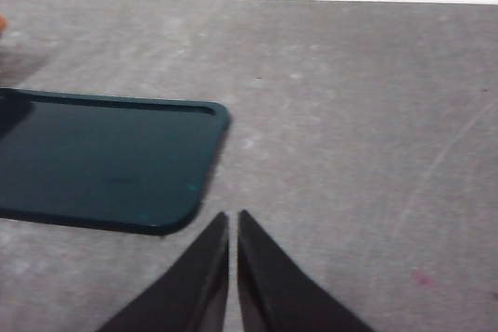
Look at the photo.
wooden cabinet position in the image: not in frame
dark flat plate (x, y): (85, 155)
